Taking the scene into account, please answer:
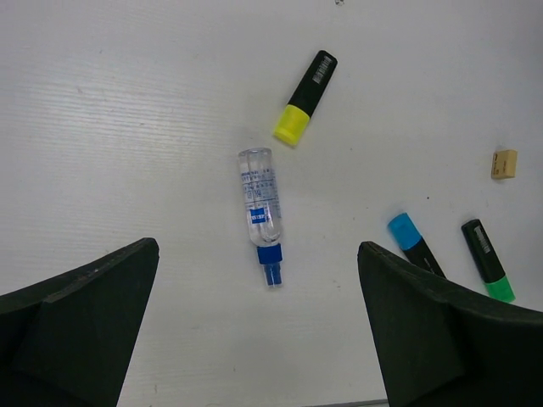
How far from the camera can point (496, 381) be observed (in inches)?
2.40

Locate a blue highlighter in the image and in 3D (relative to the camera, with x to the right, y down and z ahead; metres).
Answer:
(414, 242), at (0.156, 0.036, 0.352)

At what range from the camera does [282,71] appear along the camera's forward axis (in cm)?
33.8

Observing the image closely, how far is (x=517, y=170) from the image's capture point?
41.3 centimetres

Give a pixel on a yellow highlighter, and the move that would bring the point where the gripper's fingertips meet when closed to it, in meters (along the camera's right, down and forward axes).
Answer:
[305, 97], offset (0.043, -0.127, 0.179)

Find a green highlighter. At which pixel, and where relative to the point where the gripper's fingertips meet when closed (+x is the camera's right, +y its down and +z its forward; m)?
[487, 262], offset (0.259, 0.045, 0.229)

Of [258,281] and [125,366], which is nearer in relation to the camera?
[125,366]

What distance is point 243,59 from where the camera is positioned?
0.328 meters

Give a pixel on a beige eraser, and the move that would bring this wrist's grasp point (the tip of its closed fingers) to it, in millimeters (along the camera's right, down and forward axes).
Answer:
(504, 164), offset (286, -70, 239)

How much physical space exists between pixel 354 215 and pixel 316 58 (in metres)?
0.167

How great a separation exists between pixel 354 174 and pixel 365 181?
0.050ft

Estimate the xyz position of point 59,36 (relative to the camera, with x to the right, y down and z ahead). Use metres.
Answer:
(-0.183, -0.151, 0.288)

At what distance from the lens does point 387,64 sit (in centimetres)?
37.1

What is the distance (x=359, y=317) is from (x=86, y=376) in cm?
30.2

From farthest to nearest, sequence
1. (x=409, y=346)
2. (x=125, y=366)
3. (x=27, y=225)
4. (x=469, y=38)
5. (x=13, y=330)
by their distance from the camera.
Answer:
1. (x=469, y=38)
2. (x=27, y=225)
3. (x=125, y=366)
4. (x=409, y=346)
5. (x=13, y=330)

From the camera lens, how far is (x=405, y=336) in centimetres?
9.7

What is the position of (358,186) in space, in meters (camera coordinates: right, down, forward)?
(0.097, -0.024, 0.355)

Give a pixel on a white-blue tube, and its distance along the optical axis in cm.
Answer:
(259, 203), 29.8 cm

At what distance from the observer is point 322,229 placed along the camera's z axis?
0.342 m

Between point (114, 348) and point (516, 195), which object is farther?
point (516, 195)

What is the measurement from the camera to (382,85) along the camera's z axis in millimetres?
368

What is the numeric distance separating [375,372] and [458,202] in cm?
21.6
